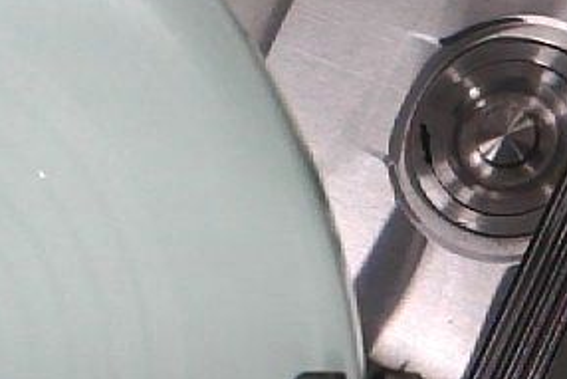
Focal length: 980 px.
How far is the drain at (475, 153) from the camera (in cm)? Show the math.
Actual size ~ 13.1 cm
Endpoints: (432, 239), (543, 18)
Size in the image = sqrt((543 - 432)**2 + (239 - 18)**2) = 247 px
Depth = focal length * actual size / size in the image = 980 * 13.1 / 247 = 52.0 cm
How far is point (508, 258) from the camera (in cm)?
49.6
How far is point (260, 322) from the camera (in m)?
0.141
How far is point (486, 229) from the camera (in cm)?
50.4
